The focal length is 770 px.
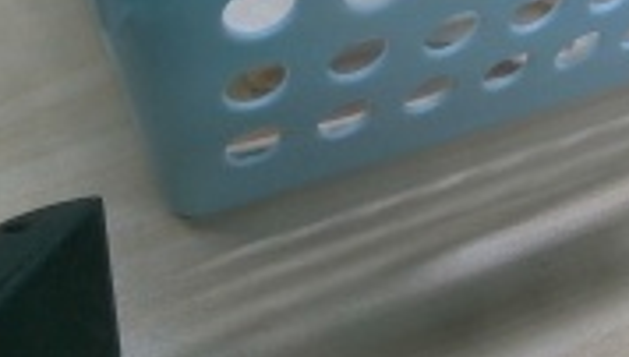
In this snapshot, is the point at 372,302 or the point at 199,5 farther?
the point at 372,302

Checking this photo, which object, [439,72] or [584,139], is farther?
[584,139]

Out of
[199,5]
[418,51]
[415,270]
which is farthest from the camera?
[415,270]

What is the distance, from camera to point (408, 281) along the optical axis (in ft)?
0.441

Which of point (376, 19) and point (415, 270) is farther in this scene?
point (415, 270)

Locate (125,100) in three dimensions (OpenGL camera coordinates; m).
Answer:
(-0.035, 0.015, -0.149)

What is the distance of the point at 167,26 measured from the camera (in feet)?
0.290

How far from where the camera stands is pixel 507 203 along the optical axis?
144 millimetres

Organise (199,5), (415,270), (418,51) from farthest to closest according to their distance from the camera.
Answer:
1. (415,270)
2. (418,51)
3. (199,5)

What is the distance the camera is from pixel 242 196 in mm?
134

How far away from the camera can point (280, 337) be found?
0.128 metres

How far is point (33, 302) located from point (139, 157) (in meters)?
0.068

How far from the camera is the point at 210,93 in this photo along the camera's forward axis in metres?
0.103

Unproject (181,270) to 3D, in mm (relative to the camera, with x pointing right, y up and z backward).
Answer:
(-22, -16, -132)

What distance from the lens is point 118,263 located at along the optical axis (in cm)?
13.2

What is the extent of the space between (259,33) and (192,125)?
20 mm

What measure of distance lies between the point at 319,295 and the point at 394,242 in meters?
0.017

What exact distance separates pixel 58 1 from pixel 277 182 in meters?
0.063

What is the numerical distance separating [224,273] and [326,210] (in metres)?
0.022

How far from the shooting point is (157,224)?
136 mm

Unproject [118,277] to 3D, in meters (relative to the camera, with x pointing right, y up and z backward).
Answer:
(-0.032, -0.017, -0.131)

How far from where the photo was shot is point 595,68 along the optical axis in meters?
0.145

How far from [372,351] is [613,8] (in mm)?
70
